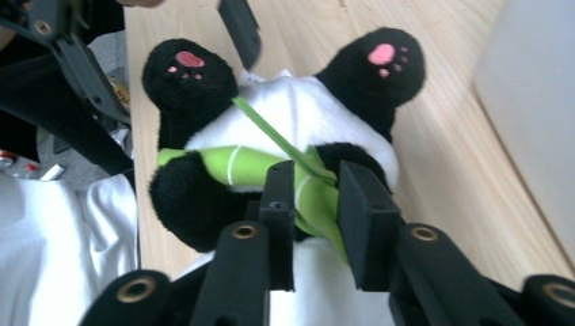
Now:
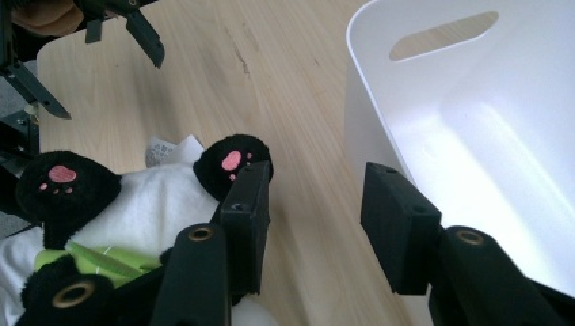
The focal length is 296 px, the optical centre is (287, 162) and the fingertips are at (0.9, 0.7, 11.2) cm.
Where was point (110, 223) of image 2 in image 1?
[232, 125]
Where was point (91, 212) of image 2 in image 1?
[212, 111]
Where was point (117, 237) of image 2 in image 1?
[243, 138]
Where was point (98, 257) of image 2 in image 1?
[228, 154]
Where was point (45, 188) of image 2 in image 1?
[174, 71]
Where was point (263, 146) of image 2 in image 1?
[416, 42]
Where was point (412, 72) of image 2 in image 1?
out of view
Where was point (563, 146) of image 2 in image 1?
out of view
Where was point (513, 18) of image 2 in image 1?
out of view
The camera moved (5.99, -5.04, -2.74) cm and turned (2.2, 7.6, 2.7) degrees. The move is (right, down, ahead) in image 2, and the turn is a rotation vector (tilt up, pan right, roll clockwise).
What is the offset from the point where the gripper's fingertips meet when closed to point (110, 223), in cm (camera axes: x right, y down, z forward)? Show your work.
In image 1: (232, 125)
Lens distortion: small
With the camera's turn undone = (232, 125) rotated by (-2.2, -7.6, -2.7) degrees = (189, 139)
Shift in y = 139 − 223 = -84 px
Pixels from centre = 139 − 162 = -23 px
Depth = (focal length × move down − pixels from centre × move ahead) / shift = (296 × (-5.04) − (-23) × (-2.74)) / (-84) = (-1491.84 − 63.02) / (-84) = -1554.86 / (-84) = 18.5 cm
Right of the camera = (x − centre x) × depth / focal length = (110 − 287) × 18.5 / 296 = -11.1 cm
Down from the camera = (y − centre y) × depth / focal length = (223 − 162) × 18.5 / 296 = 3.8 cm
From the fingertips = (right, down, depth) − fingertips = (-11.1, 3.8, 18.5) − (0.9, 0.7, 11.2) = (-12.0, 3.1, 7.3) cm
Is that point where the fingertips would close? no
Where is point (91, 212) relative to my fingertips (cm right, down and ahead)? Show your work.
In image 1: (212, 111)
Lens distortion: small
With the camera's turn undone = (212, 111) rotated by (-2.2, -7.6, -2.7) degrees = (167, 125)
Shift in y = 125 − 212 = -87 px
Pixels from centre = 125 − 162 = -37 px
Depth = (focal length × move down − pixels from centre × move ahead) / shift = (296 × (-5.04) − (-37) × (-2.74)) / (-87) = (-1491.84 − 101.38) / (-87) = -1593.22 / (-87) = 18.3 cm
Right of the camera = (x − centre x) × depth / focal length = (91 − 287) × 18.3 / 296 = -12.1 cm
Down from the camera = (y − centre y) × depth / focal length = (212 − 162) × 18.3 / 296 = 3.1 cm
From the fingertips = (right, down, depth) − fingertips = (-12.1, 3.1, 18.3) − (0.9, 0.7, 11.2) = (-13.0, 2.4, 7.1) cm
Is that point where the fingertips would close? no
